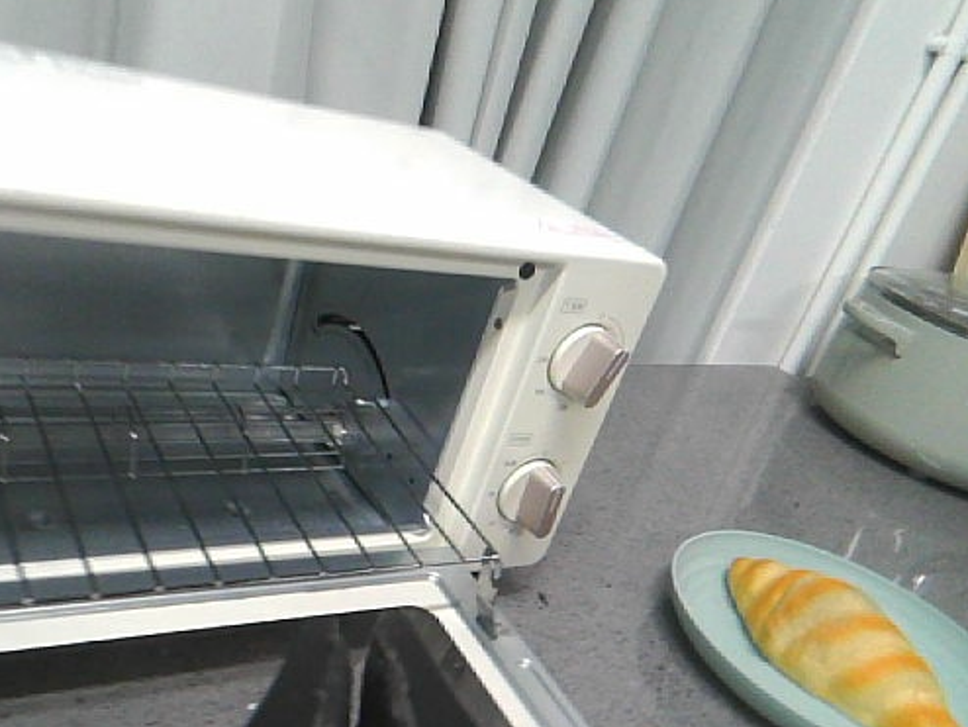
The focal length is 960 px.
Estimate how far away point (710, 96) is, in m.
0.823
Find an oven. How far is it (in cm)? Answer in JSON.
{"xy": [149, 373], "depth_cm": 57.2}
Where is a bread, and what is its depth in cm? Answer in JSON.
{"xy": [812, 620], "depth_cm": 53.2}
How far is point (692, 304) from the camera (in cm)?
96.0
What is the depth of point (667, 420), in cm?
83.7
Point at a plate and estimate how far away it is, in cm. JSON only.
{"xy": [710, 620], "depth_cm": 56.3}
